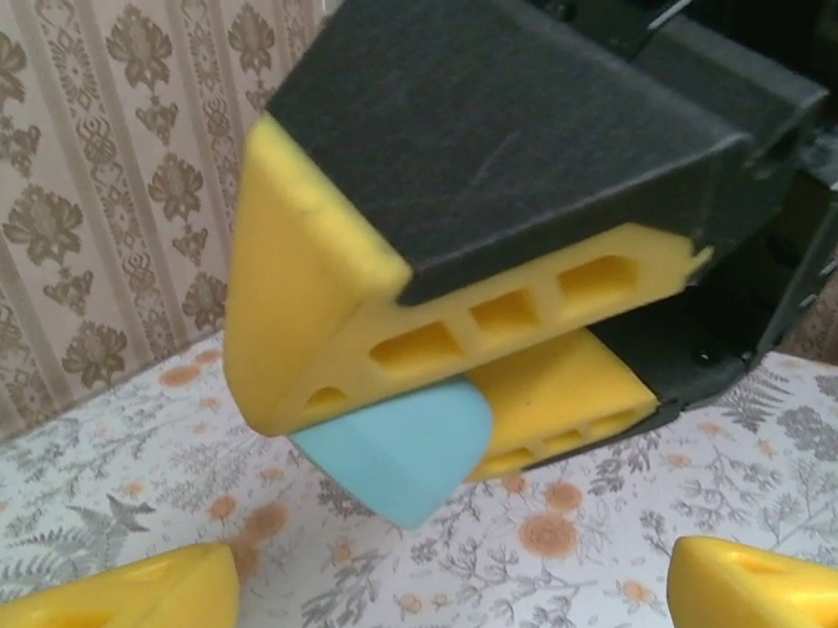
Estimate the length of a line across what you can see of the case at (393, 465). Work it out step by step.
True size ≈ 2.6 cm
Edge pixels: (340, 484), (491, 432)
Size in the image = √((491 - 340)² + (484 - 432)²) = 160 px
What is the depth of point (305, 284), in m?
0.065
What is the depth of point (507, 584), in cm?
36.7
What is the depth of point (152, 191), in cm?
60.2
